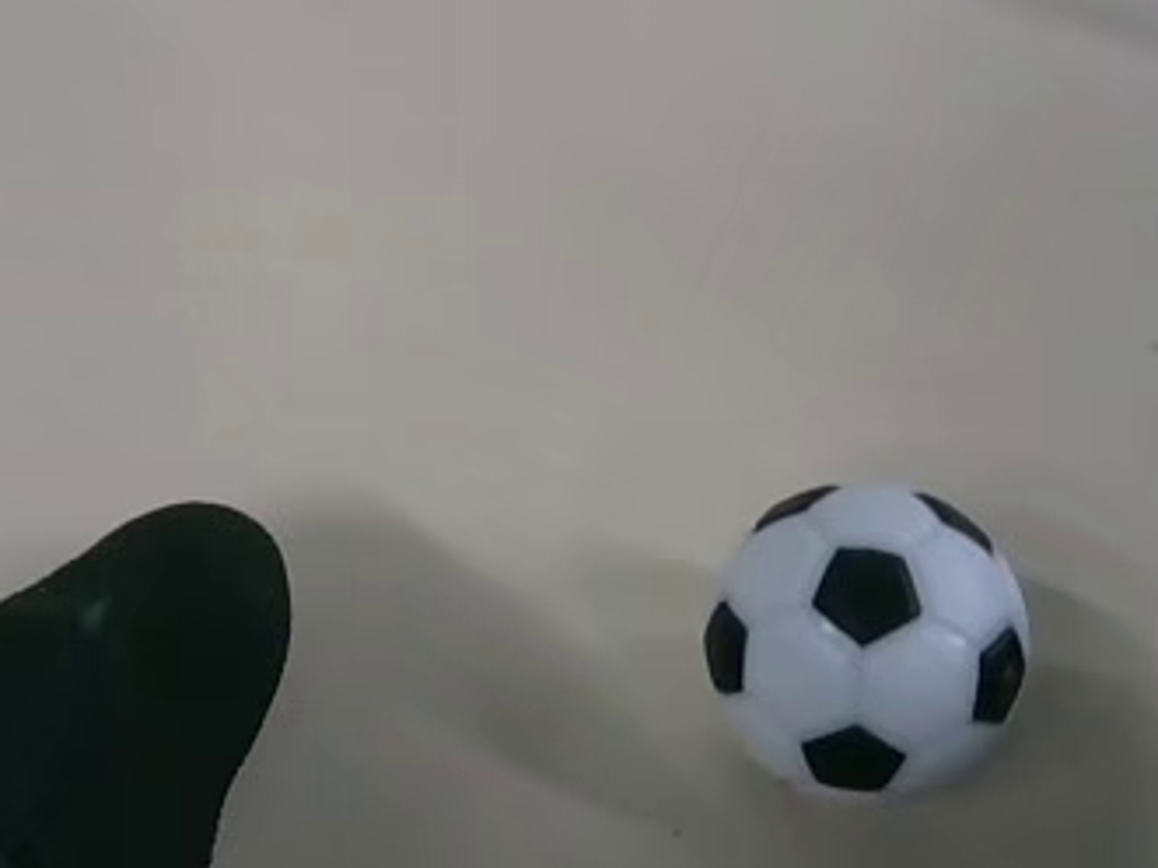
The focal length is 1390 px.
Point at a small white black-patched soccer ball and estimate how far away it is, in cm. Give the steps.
Location: (869, 642)
Edge pixels: (704, 640), (1026, 640)
Size in pixels = 1026 - 704 = 322 px
Physical size ~ 2.3 cm
Distance from the camera = focal length * physical size / size in pixels = 1390 * 2.3 / 322 = 9.9 cm
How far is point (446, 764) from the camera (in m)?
0.101
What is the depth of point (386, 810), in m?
0.099
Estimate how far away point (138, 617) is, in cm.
7.9
